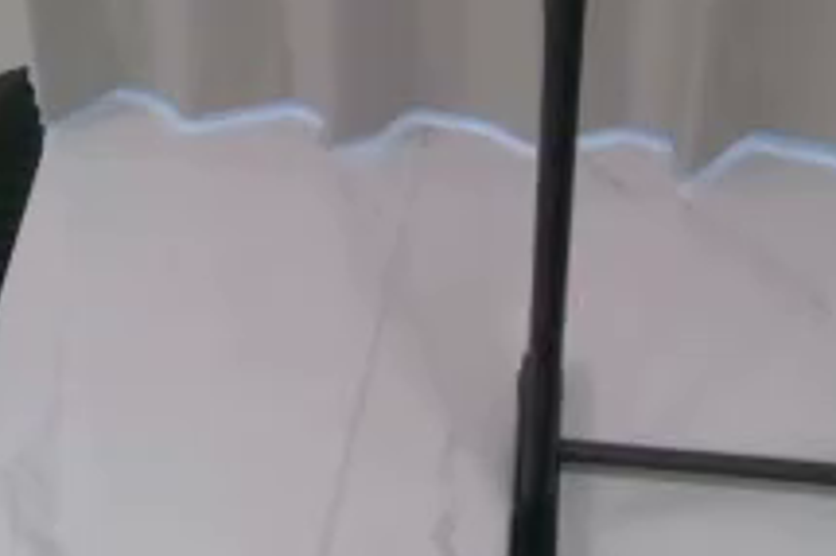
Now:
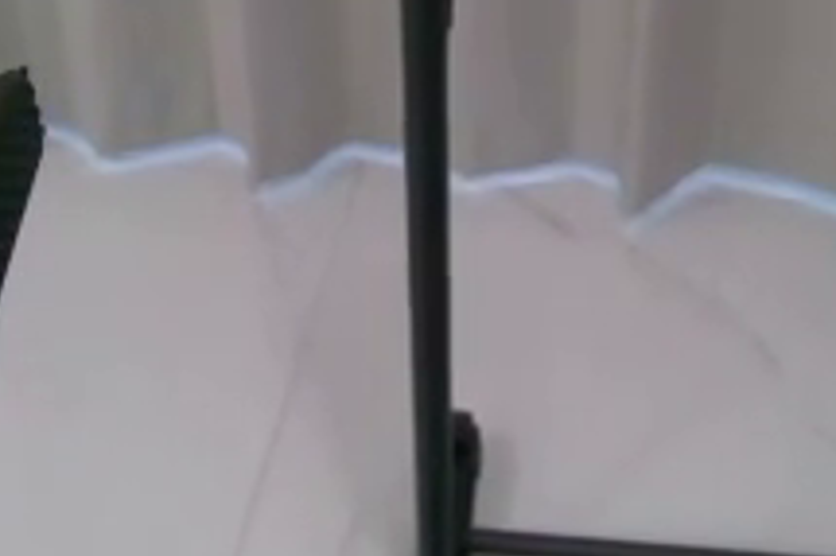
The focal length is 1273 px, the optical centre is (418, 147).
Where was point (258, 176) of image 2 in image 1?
[332, 139]
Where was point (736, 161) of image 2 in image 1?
[780, 130]
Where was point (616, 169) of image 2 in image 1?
[671, 135]
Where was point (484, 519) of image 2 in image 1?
[570, 432]
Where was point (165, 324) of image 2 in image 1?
[259, 265]
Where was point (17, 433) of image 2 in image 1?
[132, 356]
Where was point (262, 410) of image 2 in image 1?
[357, 340]
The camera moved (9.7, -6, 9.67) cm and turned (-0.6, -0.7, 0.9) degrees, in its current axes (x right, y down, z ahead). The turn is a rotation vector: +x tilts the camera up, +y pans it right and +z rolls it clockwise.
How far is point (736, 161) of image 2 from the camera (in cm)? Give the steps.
Match in image 1: (780, 130)
Lens distortion: small
With the camera's turn undone = (780, 130) rotated by (0.6, 0.7, -0.9) degrees = (797, 111)
Shift in x = 797 - 736 = 61 px
Pixels from centre = 797 - 418 = 379 px
Depth = (focal length * move right - pixels from centre * move ahead) / shift = (1273 * 9.7 - 379 * 9.67) / 61 = (12348.1 - 3664.93) / 61 = 8683.17 / 61 = 142.3 cm
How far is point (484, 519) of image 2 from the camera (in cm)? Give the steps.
Match in image 1: (570, 432)
Lens distortion: small
With the camera's turn undone = (570, 432) rotated by (0.6, 0.7, -0.9) degrees = (590, 416)
Shift in x = 590 - 484 = 106 px
Pixels from centre = 590 - 418 = 172 px
Depth = (focal length * move right - pixels from centre * move ahead) / shift = (1273 * 9.7 - 172 * 9.67) / 106 = (12348.1 - 1663.24) / 106 = 10684.86 / 106 = 100.8 cm
